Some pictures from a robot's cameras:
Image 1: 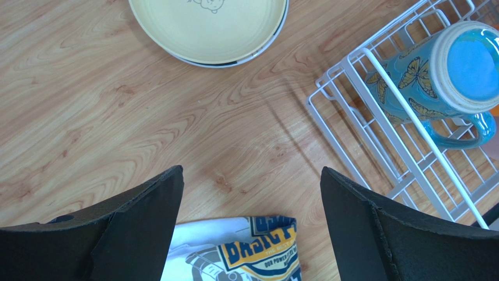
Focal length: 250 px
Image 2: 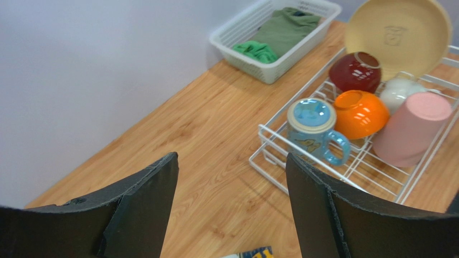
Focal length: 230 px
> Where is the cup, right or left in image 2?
right
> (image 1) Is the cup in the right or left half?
right
